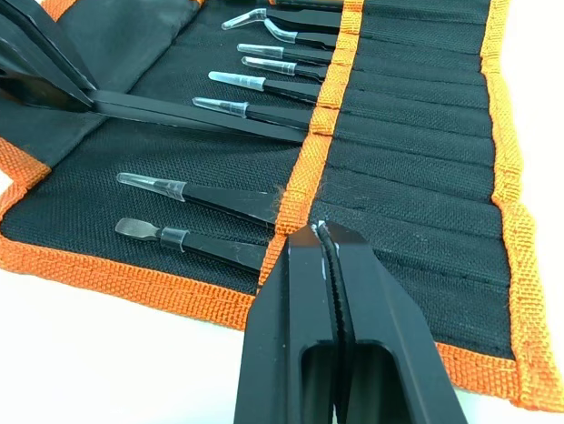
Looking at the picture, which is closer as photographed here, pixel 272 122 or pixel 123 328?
pixel 123 328

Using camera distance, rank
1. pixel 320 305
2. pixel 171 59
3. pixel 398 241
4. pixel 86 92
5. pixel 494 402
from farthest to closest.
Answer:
pixel 171 59
pixel 86 92
pixel 398 241
pixel 494 402
pixel 320 305

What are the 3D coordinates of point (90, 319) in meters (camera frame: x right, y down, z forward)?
(-0.056, 0.032, 0.104)

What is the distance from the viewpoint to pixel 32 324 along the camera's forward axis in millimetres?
104

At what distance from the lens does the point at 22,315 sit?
10.6 cm

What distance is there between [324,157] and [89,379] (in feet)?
0.32

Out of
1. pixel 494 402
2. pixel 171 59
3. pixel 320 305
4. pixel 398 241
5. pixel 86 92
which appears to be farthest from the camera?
pixel 171 59

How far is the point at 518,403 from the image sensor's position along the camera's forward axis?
3.24 inches

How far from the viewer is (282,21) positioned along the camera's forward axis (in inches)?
6.75

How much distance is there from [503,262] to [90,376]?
12.0 centimetres

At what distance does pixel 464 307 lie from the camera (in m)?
0.10

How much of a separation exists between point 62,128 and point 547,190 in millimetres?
179

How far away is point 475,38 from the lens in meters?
0.16

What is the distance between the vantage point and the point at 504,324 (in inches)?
3.62

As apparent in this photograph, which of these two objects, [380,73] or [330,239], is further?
[380,73]

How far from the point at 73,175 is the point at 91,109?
0.088ft

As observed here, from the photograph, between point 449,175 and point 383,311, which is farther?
point 449,175

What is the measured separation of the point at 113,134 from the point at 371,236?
0.11 meters

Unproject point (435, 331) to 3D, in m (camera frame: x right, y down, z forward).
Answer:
(0.040, 0.031, 0.092)

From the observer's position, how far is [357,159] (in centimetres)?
12.8

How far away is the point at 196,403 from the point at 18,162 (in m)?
0.11

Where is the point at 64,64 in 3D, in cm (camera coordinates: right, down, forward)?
(-8.1, -5.5, 13.1)

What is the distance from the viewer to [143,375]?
3.78 inches
